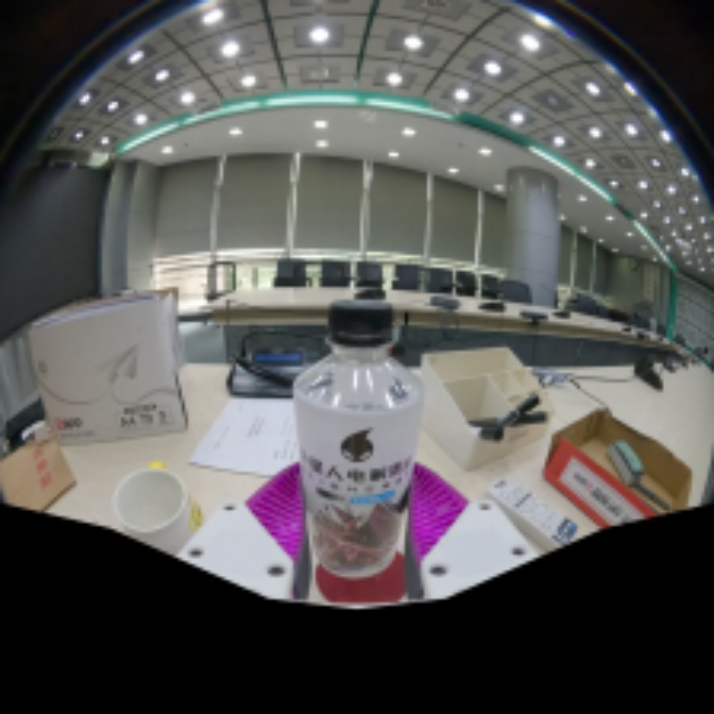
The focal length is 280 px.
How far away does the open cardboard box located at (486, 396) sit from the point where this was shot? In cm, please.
44.0 cm or so.

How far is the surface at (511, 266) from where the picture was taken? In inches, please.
Close to 156.0 in.

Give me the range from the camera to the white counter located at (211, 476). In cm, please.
Around 30.4 cm.

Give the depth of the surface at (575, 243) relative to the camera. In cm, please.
607.8 cm.

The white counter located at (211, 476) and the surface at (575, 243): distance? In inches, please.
Roughly 383.6 in.

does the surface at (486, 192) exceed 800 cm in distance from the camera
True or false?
False

